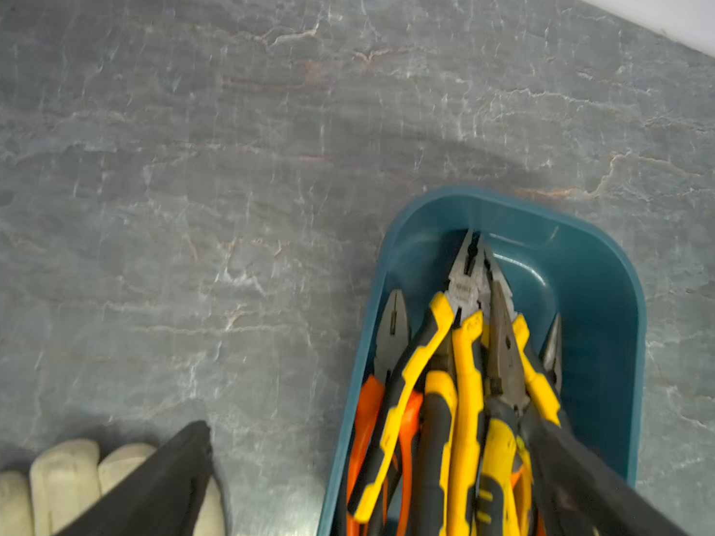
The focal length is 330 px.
Input: How deep is the dark teal storage box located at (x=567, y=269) relative to the fingertips, in the gripper's pointing direction? I need it in inches.
Output: It's 5.4 inches.
Input: To grab the dark teal storage box, do I steer left or right?
Output: The dark teal storage box? right.
